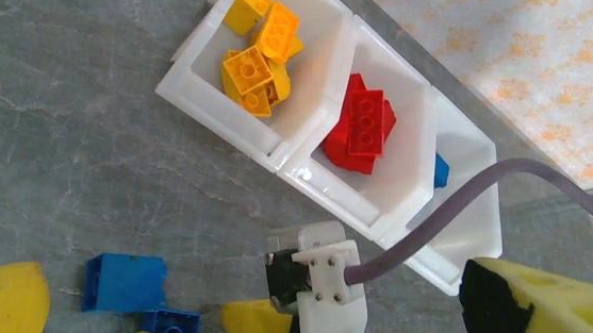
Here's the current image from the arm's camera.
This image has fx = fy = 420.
What left/right and up/down correction puts the yellow lego at (250, 5) dead ahead of the jaws in meters?
Left: 0.003 m, up: 0.003 m
Please tell me the depth of the yellow lego at (250, 5) as seen from the camera.
A. 0.393 m
B. 0.244 m
C. 0.634 m
D. 1.022 m
A
